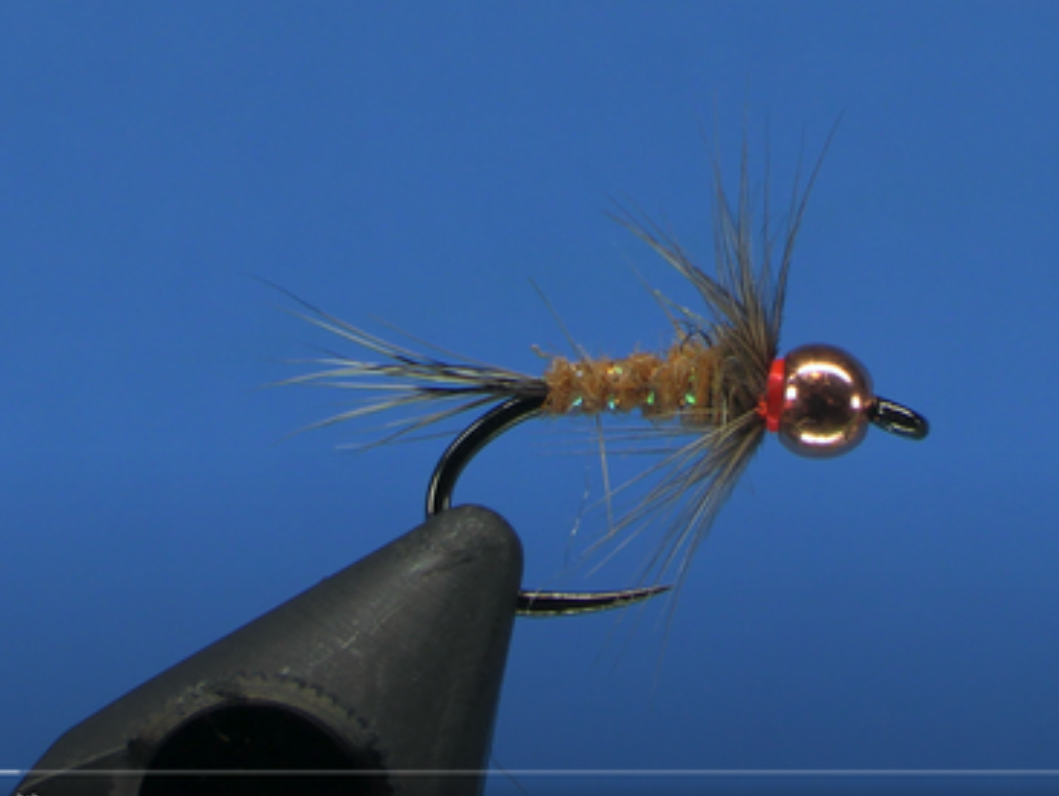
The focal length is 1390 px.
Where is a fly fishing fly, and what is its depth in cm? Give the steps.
Pixel: (649, 389)
Endpoints: (319, 424), (857, 360)
Size in pixels = √((857 - 319)² + (424 - 360)²) = 542 px
Real size ≈ 1.4 cm
Distance from the camera = focal length × real size / size in pixels = 1390 × 1.4 / 542 = 3.6 cm
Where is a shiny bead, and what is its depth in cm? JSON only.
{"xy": [823, 400], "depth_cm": 3.6}
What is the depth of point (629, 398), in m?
0.04
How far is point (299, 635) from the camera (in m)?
0.03
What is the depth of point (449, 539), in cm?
2.8
